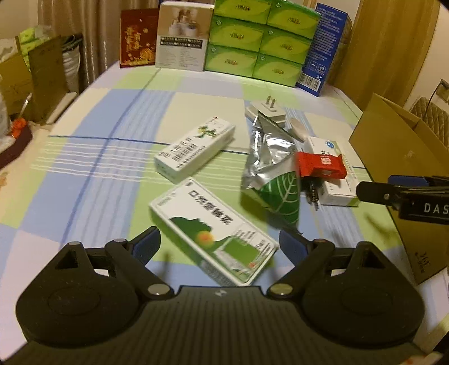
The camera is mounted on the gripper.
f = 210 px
[request] which way does the white carton at pixel column 184, row 156 move in the image to get to the small white-green carton at pixel column 225, row 245, up or down?
[reply] down
[request] Estimate the width of the small white-green carton at pixel column 225, row 245: is it below 3cm?
[reply] No
[request] Is the white carton at pixel column 184, row 156 narrow enough for the robot's fingers, which open to 1.9cm?
[reply] No
